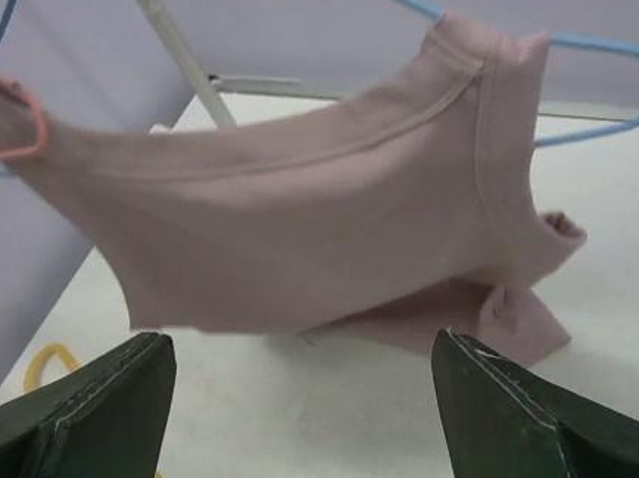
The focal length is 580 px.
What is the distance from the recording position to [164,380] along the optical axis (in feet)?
0.47

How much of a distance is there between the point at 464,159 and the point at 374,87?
52mm

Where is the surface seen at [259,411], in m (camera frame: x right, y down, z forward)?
(-0.063, 0.181, 0.599)

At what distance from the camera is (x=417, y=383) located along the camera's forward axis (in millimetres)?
562

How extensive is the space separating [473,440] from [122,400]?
0.07 metres

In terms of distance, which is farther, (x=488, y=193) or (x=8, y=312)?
(x=8, y=312)

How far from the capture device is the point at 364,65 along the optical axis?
2.708ft

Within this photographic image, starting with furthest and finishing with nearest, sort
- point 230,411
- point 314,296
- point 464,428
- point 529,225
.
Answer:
point 230,411, point 314,296, point 529,225, point 464,428

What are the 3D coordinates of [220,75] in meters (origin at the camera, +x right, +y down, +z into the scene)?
(-0.168, -0.275, 0.984)

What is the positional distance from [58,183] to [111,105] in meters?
0.59

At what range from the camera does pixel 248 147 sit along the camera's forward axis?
286 millimetres

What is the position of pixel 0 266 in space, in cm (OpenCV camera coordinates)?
(-42.1, 3.7, 75.0)

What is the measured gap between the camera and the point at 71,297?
2.587 ft

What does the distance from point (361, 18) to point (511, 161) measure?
0.55 meters

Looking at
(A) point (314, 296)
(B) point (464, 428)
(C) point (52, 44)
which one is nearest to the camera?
(B) point (464, 428)

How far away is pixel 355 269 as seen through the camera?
1.147 ft

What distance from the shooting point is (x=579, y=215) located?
610 millimetres

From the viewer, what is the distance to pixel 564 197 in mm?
629

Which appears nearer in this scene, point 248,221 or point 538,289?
point 248,221

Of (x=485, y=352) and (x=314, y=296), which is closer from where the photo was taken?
(x=485, y=352)

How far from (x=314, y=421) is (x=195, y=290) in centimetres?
24.2

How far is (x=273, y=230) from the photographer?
0.32 m

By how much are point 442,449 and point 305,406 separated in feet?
0.47
